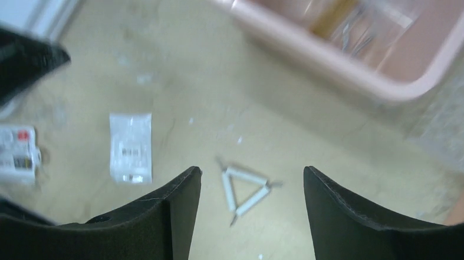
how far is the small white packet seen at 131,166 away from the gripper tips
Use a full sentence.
The distance separating the small white packet seen at 131,166 from the fingertips is 0.267 m.
